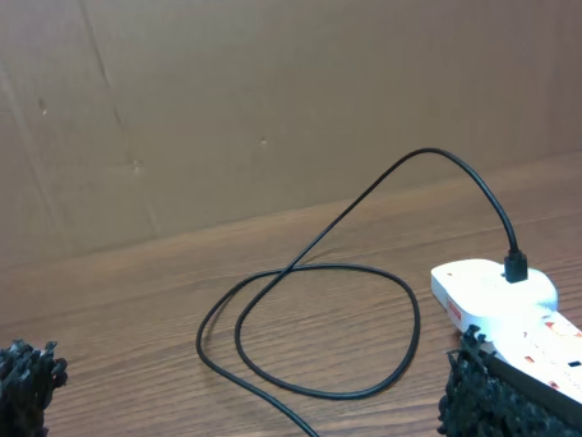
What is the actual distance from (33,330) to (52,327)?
0.025 m

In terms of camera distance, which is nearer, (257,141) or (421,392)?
(421,392)

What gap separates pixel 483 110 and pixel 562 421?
629 millimetres

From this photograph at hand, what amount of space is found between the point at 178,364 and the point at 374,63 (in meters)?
0.457

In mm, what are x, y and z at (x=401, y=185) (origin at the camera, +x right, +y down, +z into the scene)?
(165, -49, 644)

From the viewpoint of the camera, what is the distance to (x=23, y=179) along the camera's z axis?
58.4 cm

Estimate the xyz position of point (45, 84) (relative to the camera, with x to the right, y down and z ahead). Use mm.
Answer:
(-338, -184, 538)

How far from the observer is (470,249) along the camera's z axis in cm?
45.9

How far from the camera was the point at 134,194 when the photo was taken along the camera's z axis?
2.009 feet

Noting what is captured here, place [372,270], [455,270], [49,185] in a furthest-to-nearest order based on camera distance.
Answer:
1. [49,185]
2. [372,270]
3. [455,270]

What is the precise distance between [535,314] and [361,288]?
163 mm

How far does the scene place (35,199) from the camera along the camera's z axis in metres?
0.597

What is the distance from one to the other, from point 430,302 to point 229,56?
0.395m

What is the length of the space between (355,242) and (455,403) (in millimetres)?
424

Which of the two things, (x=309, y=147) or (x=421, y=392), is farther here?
(x=309, y=147)

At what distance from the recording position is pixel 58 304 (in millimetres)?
505

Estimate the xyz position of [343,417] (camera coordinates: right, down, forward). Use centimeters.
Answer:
(3.7, 14.1, 30.0)

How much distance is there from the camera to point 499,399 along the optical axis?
0.081 metres

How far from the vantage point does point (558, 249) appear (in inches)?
17.28

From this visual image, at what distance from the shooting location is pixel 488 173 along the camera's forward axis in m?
0.635

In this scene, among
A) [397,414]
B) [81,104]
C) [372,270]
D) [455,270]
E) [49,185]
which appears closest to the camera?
[397,414]

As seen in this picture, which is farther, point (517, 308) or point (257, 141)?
point (257, 141)

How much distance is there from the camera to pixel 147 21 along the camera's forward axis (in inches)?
20.64
